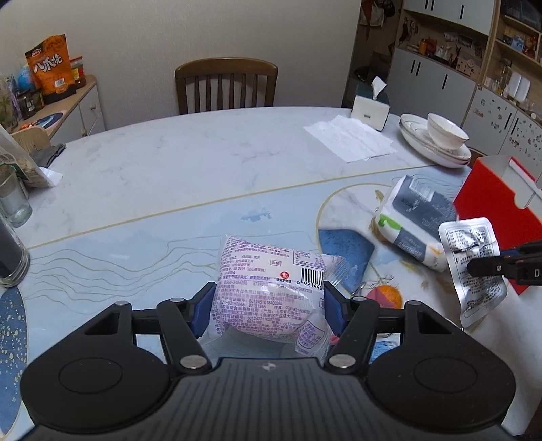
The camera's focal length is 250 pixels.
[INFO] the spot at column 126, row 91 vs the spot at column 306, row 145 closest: the spot at column 306, row 145
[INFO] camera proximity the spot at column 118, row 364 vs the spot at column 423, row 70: the spot at column 118, row 364
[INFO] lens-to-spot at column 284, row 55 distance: 102 cm
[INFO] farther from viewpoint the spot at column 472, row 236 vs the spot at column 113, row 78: the spot at column 113, row 78
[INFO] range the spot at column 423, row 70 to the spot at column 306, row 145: 225 cm
